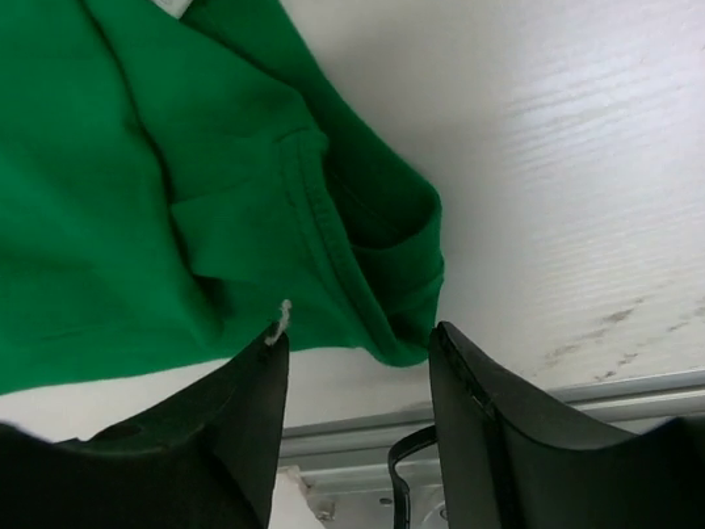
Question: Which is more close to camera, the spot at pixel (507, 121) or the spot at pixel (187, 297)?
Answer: the spot at pixel (507, 121)

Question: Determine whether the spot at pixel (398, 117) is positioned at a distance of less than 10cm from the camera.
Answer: no

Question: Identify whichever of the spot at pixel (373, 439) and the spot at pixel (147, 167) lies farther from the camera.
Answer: the spot at pixel (373, 439)

